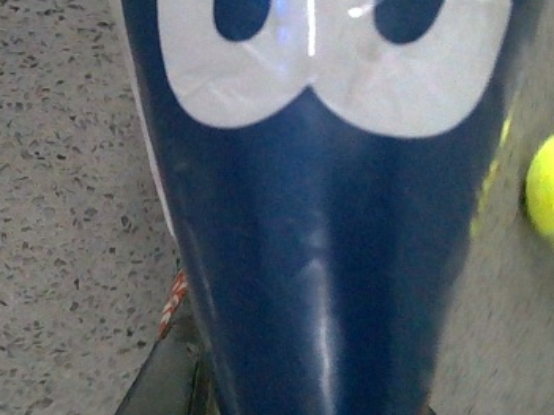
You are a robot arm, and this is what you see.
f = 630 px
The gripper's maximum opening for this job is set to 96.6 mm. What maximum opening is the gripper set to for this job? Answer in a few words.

96.6 mm

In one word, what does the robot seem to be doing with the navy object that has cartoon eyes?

Grasping

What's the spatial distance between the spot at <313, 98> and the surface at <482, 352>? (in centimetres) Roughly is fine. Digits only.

26

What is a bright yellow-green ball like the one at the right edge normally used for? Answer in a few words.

Playing tennis

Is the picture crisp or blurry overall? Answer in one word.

Blurry

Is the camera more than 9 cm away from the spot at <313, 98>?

no

